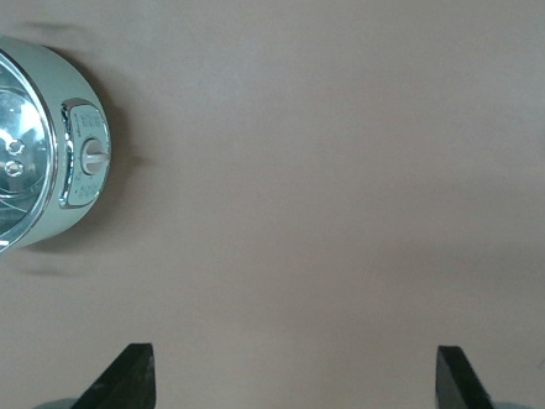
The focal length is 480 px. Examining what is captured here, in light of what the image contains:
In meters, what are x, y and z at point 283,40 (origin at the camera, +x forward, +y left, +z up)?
(0.583, -0.014, 0.202)

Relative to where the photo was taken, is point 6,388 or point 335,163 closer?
point 335,163

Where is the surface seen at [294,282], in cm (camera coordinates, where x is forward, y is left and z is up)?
(63.3, -3.0, -10.2)

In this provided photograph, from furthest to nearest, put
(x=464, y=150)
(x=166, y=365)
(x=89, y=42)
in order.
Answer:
(x=166, y=365) → (x=89, y=42) → (x=464, y=150)

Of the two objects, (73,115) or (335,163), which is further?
(335,163)

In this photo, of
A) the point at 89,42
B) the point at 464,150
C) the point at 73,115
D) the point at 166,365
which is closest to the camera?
the point at 73,115

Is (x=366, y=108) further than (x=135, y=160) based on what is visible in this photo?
No

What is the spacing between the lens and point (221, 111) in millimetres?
608

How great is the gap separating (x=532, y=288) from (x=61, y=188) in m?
0.576

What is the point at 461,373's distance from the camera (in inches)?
4.99

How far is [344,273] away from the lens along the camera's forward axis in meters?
0.622

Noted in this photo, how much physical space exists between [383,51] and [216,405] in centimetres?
52.2

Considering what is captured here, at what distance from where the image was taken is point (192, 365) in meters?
0.672

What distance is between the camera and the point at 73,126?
20.70 inches

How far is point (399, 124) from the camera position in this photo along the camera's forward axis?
0.581 m

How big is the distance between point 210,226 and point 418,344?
1.034ft

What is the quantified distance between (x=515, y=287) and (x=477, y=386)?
1.793 feet

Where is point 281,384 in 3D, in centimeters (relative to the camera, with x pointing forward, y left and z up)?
(66.0, -1.3, -24.5)

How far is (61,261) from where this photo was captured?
2.203 feet

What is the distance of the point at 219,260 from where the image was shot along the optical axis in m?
0.642

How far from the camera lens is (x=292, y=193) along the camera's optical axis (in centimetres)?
61.4

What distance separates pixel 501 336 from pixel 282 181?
355 millimetres

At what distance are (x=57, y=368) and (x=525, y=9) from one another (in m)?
0.773
